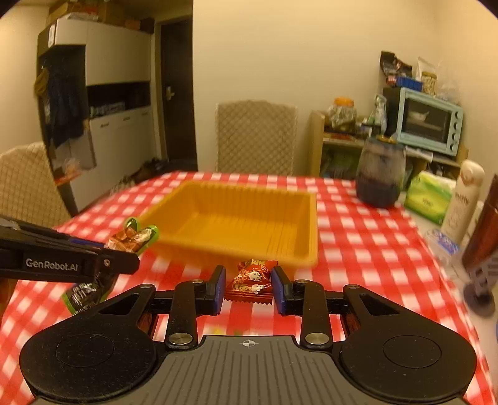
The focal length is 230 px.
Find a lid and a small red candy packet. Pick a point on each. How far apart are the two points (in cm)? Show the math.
Lid: at (345, 102), depth ≈ 107.6 cm
Small red candy packet: at (251, 286), depth ≈ 12.8 cm
Difference across the image ≈ 83.4 cm
Depth difference = 107.6 - 12.8 = 94.8 cm
Distance = √(difference across the image² + depth difference²) = √(83.4² + 94.8²) = 126.3 cm
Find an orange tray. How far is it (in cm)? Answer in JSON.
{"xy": [210, 224], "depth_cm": 45.6}
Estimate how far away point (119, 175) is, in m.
2.37
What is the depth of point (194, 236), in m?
0.42
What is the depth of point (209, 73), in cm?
124.7
